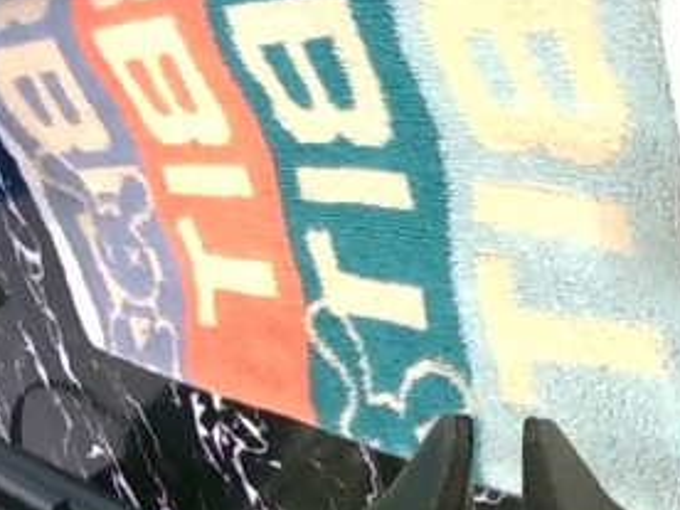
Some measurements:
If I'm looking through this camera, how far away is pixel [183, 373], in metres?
0.324

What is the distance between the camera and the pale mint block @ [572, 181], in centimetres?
17.5

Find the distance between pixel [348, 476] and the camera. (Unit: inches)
12.8

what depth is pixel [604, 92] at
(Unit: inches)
6.3

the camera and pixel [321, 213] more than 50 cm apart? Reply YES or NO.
NO

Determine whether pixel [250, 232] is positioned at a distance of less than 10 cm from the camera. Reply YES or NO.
NO

